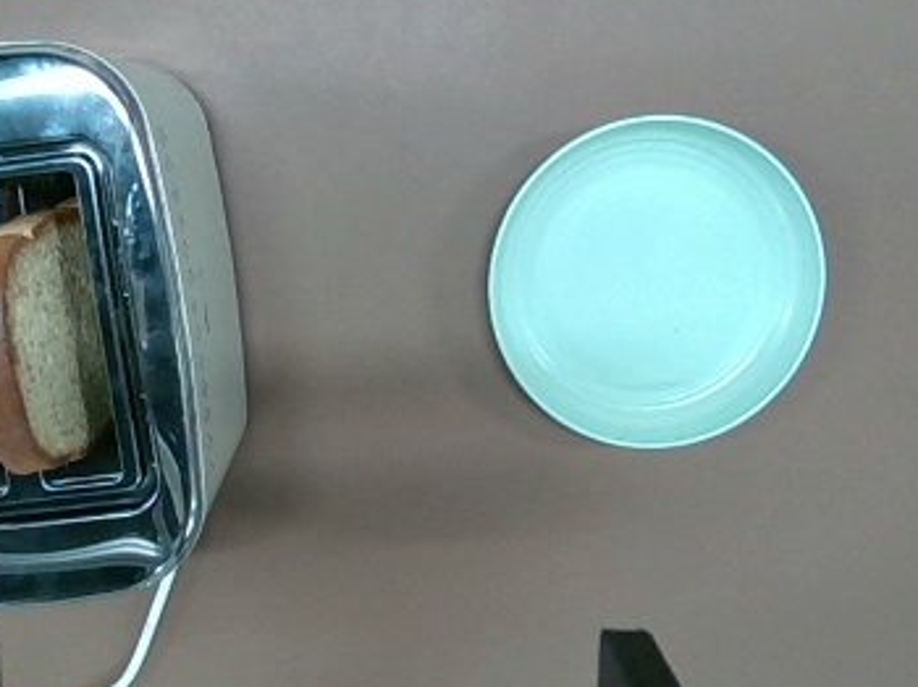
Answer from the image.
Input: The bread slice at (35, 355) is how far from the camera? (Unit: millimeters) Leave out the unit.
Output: 413
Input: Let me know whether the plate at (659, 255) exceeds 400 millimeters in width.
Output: Nope
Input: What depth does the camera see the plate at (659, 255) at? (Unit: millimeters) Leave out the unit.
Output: 611
